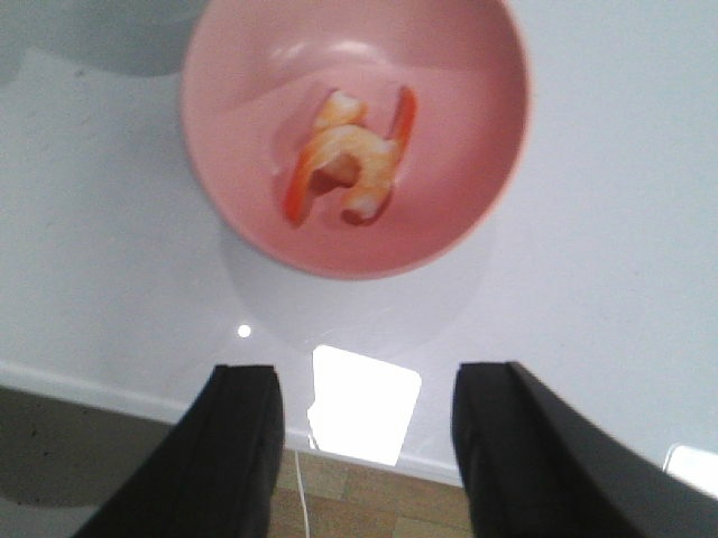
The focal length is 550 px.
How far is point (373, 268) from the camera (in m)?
0.220
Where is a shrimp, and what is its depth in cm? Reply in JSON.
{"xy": [362, 159], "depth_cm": 25.6}
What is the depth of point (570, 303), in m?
0.292
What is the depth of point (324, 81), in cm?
26.1
